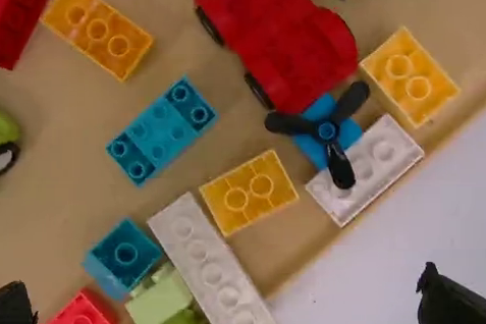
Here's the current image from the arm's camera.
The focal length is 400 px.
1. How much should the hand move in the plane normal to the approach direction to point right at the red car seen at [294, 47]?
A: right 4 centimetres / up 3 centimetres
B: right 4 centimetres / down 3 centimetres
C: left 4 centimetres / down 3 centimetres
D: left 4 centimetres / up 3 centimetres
A
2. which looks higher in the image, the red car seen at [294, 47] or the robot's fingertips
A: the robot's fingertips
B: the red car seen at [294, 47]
B
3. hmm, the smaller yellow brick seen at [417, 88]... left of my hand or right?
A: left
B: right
B
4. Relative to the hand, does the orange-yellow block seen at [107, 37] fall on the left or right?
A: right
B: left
B
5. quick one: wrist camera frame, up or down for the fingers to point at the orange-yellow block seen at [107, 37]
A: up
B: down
A
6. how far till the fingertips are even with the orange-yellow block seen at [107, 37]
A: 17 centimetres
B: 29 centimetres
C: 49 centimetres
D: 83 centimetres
A
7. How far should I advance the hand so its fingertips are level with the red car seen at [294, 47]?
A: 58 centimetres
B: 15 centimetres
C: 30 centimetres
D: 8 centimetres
B
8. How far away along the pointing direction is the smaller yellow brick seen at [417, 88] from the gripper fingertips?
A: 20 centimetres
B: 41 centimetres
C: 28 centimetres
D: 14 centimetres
D
